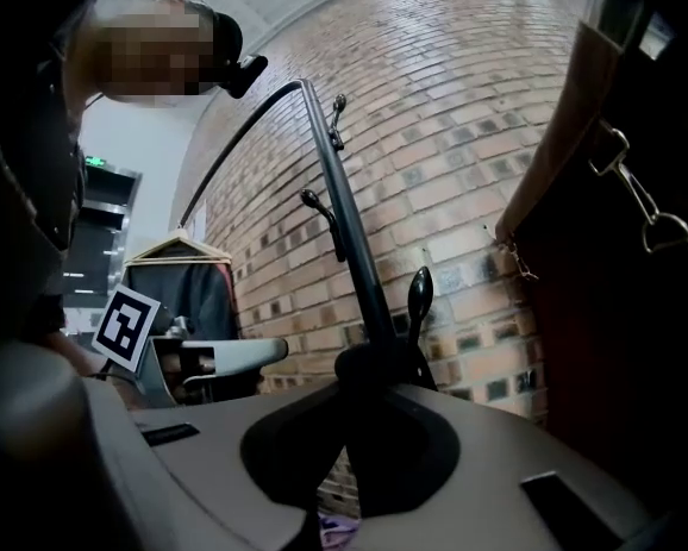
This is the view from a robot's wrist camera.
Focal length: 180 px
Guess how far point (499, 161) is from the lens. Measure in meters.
Somewhere near 0.271 m.

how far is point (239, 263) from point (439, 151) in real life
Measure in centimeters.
Roughly 77.1 cm in a straight line.

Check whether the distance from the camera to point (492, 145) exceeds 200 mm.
Yes.

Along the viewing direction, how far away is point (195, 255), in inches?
Approximately 25.6 in.

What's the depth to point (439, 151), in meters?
0.338 m from the camera.

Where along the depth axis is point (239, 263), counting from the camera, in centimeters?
Roughly 69.0 cm.

